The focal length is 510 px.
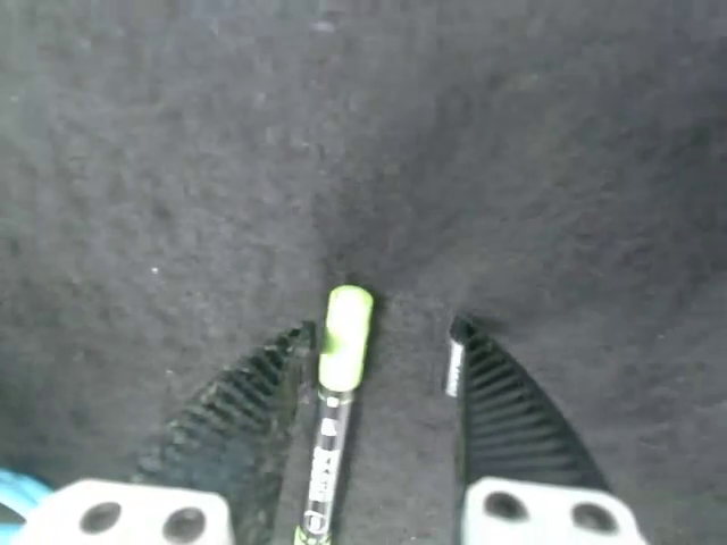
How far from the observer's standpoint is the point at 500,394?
0.322ft

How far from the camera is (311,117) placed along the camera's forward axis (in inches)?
3.90

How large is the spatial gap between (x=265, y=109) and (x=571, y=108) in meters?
0.057

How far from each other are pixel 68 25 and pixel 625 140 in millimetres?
105

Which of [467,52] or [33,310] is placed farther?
[33,310]

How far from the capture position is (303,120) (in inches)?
3.92

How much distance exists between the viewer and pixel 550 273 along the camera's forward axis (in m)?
0.116

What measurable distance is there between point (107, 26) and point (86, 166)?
0.030 meters

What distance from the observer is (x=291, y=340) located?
11.4cm

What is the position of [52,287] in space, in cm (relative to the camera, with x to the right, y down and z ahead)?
(-7.5, 0.5, 12.7)

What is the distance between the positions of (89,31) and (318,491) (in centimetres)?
12.2

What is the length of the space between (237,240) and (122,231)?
1.04 inches

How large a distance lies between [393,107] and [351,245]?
32 mm

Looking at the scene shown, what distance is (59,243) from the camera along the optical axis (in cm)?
12.0

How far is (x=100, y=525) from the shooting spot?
75mm

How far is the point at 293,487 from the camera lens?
168 mm

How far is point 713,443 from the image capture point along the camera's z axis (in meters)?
0.145

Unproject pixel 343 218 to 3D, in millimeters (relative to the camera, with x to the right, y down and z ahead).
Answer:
(-3, -10, 111)

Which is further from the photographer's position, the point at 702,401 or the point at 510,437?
the point at 702,401

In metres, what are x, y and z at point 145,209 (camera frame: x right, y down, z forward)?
(-0.046, -0.013, 0.113)

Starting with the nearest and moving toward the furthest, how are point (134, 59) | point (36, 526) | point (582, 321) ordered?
point (36, 526), point (134, 59), point (582, 321)

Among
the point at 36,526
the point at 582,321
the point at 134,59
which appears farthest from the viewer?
the point at 582,321
